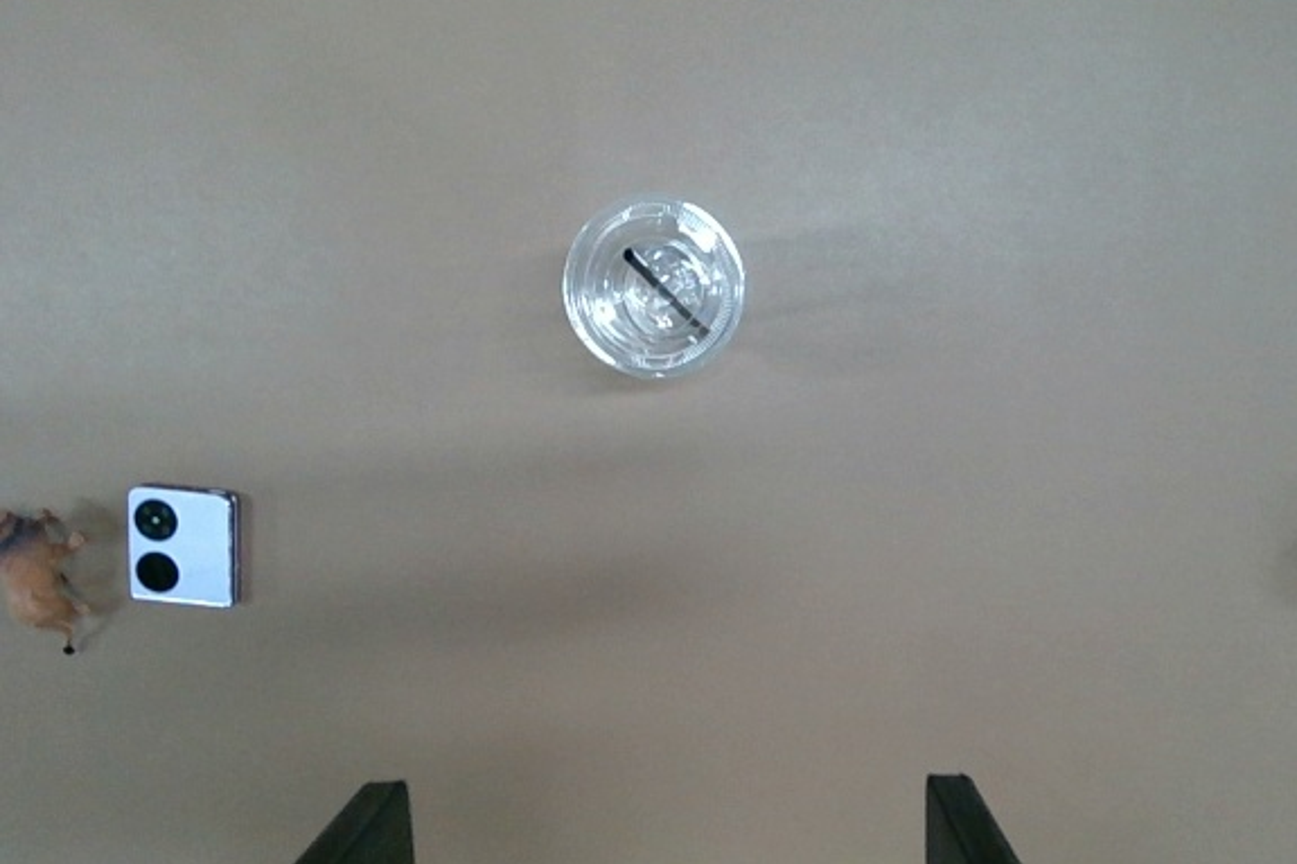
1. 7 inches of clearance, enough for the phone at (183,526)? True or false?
true
